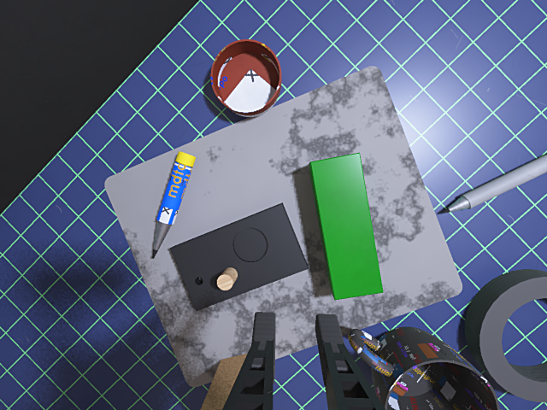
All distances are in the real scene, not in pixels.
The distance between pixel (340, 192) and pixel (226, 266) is 128 millimetres.
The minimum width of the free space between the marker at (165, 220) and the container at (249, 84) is 55 millimetres.
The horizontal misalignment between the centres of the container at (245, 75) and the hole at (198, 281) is 193 millimetres.
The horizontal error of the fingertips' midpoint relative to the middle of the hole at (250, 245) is 41 millimetres.
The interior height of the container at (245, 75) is 20 millimetres.
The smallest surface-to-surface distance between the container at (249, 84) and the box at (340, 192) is 62 millimetres.
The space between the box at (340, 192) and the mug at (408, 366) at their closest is 29 millimetres.
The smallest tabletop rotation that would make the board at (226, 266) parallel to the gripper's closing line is 24 deg.
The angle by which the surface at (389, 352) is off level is 85 deg.
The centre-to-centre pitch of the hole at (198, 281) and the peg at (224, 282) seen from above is 31 millimetres.
